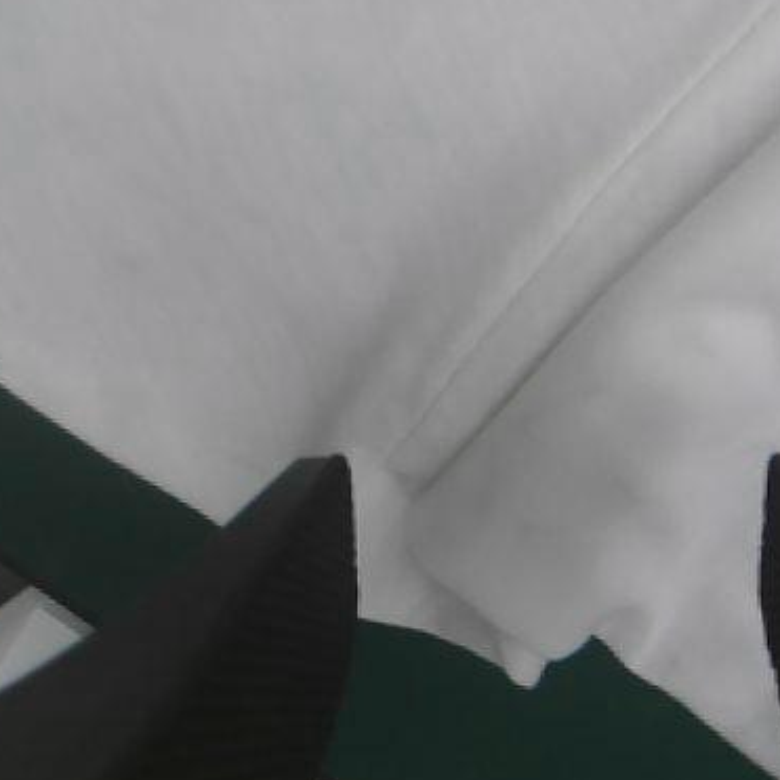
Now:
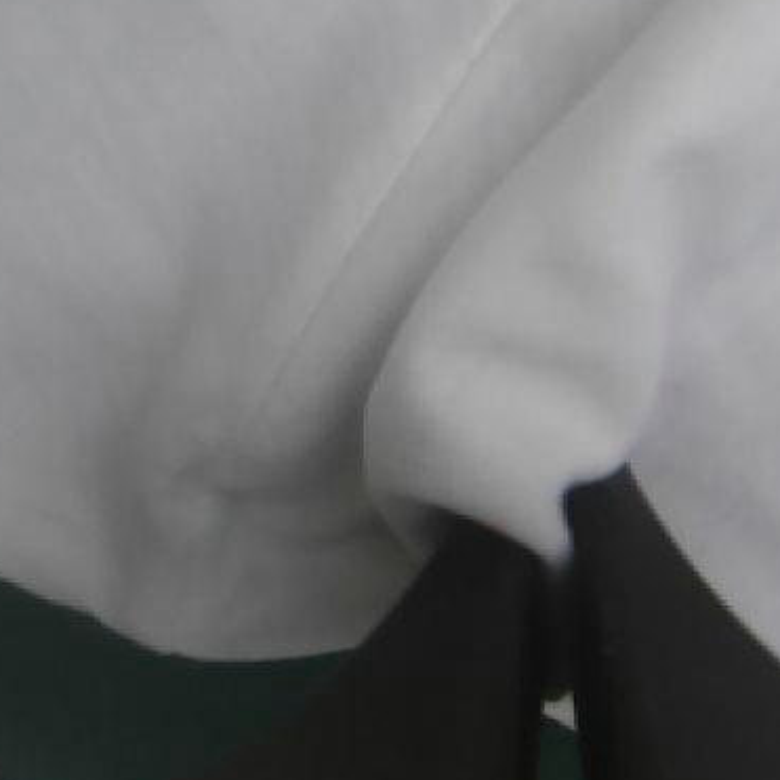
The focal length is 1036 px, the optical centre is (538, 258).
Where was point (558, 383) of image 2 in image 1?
[682, 401]
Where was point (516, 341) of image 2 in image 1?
[653, 368]
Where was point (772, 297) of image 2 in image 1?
out of view
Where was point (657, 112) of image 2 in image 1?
[770, 207]
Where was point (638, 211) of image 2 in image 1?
[751, 277]
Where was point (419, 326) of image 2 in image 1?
[581, 352]
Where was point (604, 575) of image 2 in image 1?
on the gripper
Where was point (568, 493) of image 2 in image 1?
on the gripper
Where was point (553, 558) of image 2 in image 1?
on the gripper
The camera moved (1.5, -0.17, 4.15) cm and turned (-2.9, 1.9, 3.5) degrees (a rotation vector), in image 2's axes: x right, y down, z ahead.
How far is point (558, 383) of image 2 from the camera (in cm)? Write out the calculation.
Match in image 1: (682, 401)
Lens distortion: small
Without the rotation = (682, 401) rotated by (2.9, -1.9, -3.5) degrees = (653, 340)
Parallax in x = 653 − 558 = 95 px
Pixels from centre = 653 − 538 = 115 px
Depth = (focal length × move right − pixels from centre × move ahead) ÷ parallax = (1036 × 1.5 − 115 × 4.15) ÷ 95 = (1554 − 477.25) ÷ 95 = 1076.75 ÷ 95 = 11.3 cm
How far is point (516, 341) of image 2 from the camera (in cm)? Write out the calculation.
Match in image 1: (653, 368)
Lens distortion: small
Without the rotation = (653, 368) rotated by (2.9, -1.9, -3.5) degrees = (623, 309)
Parallax in x = 623 − 516 = 107 px
Pixels from centre = 623 − 538 = 85 px
Depth = (focal length × move right − pixels from centre × move ahead) ÷ parallax = (1036 × 1.5 − 85 × 4.15) ÷ 107 = (1554 − 352.75) ÷ 107 = 1201.25 ÷ 107 = 11.2 cm
